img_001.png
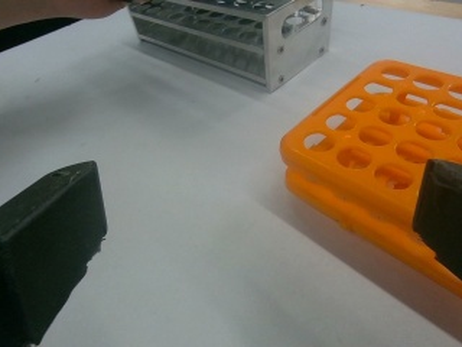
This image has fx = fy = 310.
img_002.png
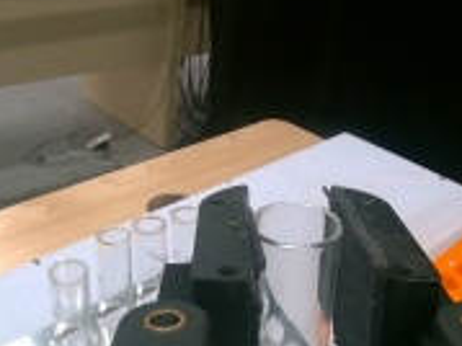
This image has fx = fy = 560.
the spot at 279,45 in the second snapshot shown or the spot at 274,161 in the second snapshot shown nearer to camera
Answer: The spot at 274,161 in the second snapshot shown
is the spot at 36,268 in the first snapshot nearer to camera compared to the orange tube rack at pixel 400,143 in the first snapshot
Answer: Yes
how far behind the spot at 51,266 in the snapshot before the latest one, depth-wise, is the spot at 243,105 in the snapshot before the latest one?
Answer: 236 millimeters
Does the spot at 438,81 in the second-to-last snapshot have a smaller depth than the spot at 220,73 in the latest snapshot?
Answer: Yes
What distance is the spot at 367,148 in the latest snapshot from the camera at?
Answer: 627 millimeters
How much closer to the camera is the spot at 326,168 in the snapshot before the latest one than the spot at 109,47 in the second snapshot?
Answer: 1591 millimeters
